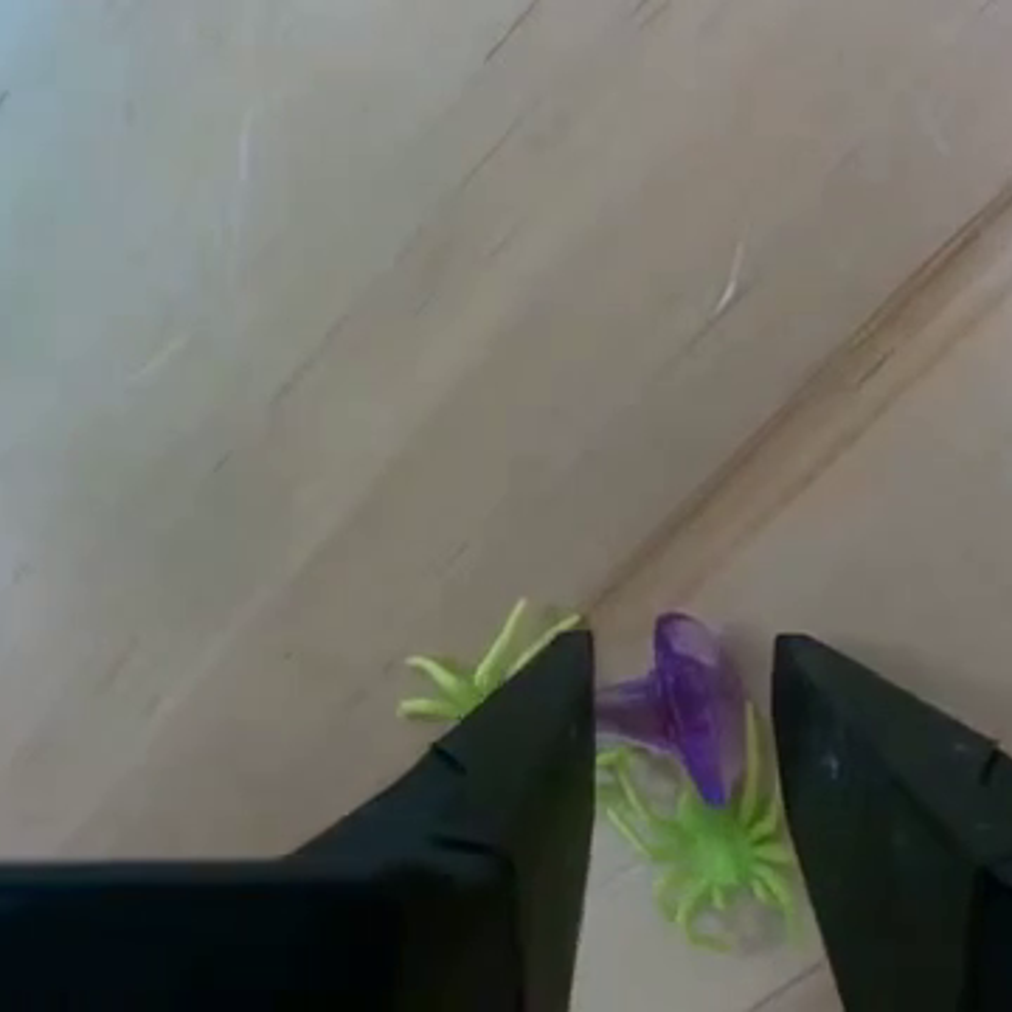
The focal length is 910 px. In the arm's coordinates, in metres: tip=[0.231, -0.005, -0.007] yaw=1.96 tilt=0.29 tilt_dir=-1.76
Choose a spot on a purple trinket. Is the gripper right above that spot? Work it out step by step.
Purple trinket: pixel (681, 695)
Going straight down, the gripper lands at: (692, 664)
Gap right in the image ≈ -0.002 m
Gap up in the image ≈ -0.004 m
Image right, in the arm's axes = (cos(yaw), sin(yaw)) = (cos(1.96), sin(1.96)) = (-0.379, 0.925)
Image up, in the arm's axes = (-sin(yaw), cos(yaw)) = (-0.925, -0.379)
Move = gap right * image right + gap up * image up = -0.002 * (-0.379, 0.925) + (-0.004) * (-0.925, -0.379) = (0.004, 0.000) m
Target = tip + move = (0.231, -0.005) + (0.004, 0.000) = (0.235, -0.005) m
Length of the move = sqrt(0.004^2 + 0.000^2) = 0.004 m
Lined up (within 0.02 m)? 0.004 < 0.02, so yes
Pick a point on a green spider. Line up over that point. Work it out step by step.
Green spider: pixel (709, 853)
Going straight down, the gripper lands at: (692, 664)
Gap right in the image ≈ 0.002 m
Gap up in the image ≈ -0.028 m
Image right, in the arm's axes = (cos(yaw), sin(yaw)) = (cos(1.96), sin(1.96)) = (-0.379, 0.925)
Image up, in the arm's axes = (-sin(yaw), cos(yaw)) = (-0.925, -0.379)
Move = gap right * image right + gap up * image up = 0.002 * (-0.379, 0.925) + (-0.028) * (-0.925, -0.379) = (0.025, 0.012) m
Target = tip + move = (0.231, -0.005) + (0.025, 0.012) = (0.256, 0.007) m
Length of the move = sqrt(0.025^2 + 0.012^2) = 0.028 m
Already lined up (within 0.02 m)? 0.028 >= 0.02, so no
